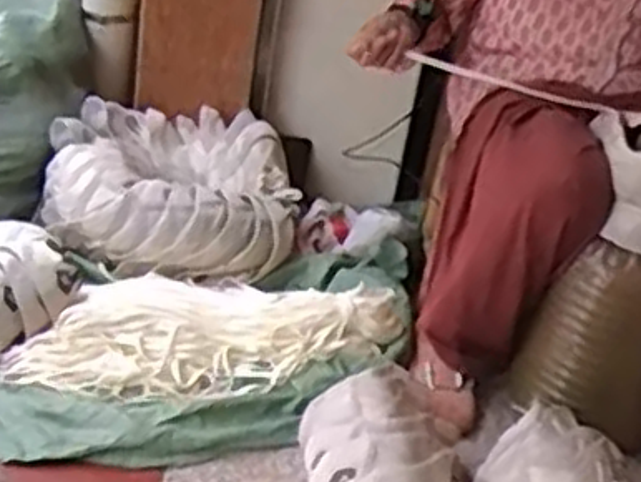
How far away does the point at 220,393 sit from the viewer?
1.49 m

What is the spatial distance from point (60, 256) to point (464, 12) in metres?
0.74

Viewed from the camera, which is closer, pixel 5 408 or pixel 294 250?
pixel 5 408

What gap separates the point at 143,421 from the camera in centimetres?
142.2

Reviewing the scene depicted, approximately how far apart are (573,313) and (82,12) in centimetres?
106.5

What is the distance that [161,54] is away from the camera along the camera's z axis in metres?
1.95

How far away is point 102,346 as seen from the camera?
1511 mm

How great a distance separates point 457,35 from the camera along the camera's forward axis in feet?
5.61

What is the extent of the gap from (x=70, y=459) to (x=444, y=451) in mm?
480

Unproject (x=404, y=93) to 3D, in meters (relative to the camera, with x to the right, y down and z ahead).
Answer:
(0.148, -0.266, 1.891)

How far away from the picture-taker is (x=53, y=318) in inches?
60.81

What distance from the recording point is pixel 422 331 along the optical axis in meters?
1.59

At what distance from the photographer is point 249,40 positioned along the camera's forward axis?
1895mm

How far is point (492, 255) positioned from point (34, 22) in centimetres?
98.0

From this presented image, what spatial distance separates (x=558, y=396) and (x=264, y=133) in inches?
27.48

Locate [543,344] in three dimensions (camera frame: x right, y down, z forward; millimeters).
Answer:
(305, 143, 1504)

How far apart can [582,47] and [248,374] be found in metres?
0.69

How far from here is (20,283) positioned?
1.52m

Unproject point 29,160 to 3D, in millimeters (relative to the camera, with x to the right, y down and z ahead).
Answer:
(-529, -146, 1826)

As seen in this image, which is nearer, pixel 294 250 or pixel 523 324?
pixel 523 324
